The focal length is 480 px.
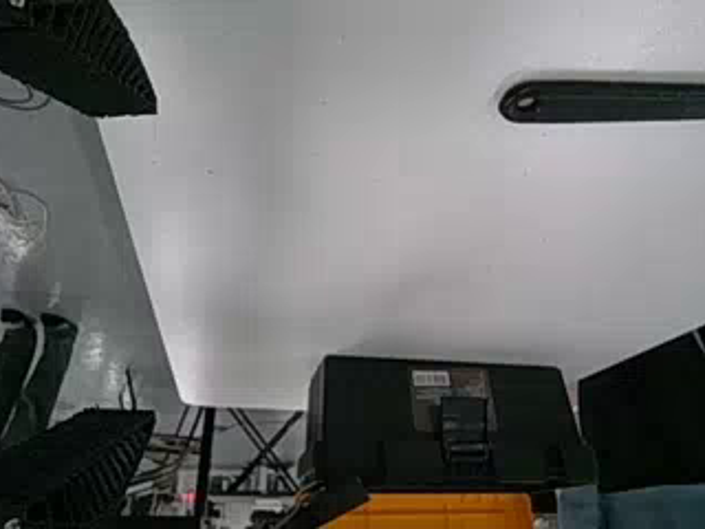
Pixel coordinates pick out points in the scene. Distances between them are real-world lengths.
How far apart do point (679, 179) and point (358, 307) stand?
0.282m

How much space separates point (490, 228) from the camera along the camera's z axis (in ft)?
1.185

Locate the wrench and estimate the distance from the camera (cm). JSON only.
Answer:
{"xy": [631, 102], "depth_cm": 24.6}

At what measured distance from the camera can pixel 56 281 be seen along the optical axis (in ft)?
6.577

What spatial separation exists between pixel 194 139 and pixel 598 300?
409mm

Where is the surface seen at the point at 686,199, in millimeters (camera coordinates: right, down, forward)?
(232, -45, 337)

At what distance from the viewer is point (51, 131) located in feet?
4.218

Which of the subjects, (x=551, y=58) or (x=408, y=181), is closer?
(x=551, y=58)

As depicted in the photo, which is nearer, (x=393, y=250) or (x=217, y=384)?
(x=393, y=250)

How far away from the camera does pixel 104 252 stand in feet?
5.996

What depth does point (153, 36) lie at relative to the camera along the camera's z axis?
215 mm

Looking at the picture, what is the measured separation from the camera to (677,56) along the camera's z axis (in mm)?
234

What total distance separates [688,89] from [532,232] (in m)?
0.144

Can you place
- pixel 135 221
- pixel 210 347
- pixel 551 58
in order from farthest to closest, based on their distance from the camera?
pixel 210 347, pixel 135 221, pixel 551 58

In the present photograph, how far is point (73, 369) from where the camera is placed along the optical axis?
308.4 centimetres

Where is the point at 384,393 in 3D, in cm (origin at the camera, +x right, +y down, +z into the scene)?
(3.8, 15.8, 58.8)

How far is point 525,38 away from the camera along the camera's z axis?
223 millimetres

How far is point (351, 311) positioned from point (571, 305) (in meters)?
0.222
